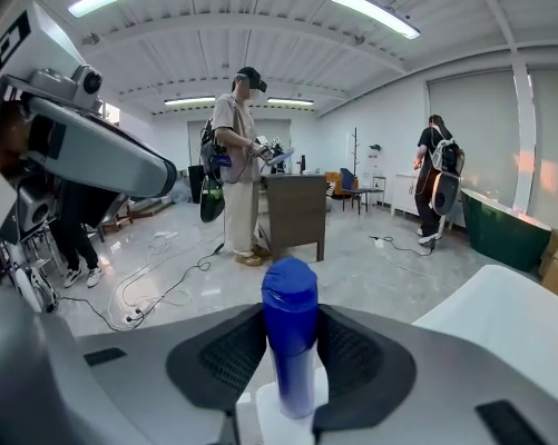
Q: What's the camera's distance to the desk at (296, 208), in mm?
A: 1265 millimetres
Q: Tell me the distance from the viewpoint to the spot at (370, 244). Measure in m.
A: 1.686 metres
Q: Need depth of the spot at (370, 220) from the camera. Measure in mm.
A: 2446 millimetres
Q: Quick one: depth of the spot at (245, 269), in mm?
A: 1409 millimetres
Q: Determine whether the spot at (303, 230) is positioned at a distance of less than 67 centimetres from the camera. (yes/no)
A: no
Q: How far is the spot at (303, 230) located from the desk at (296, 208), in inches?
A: 7.7 inches
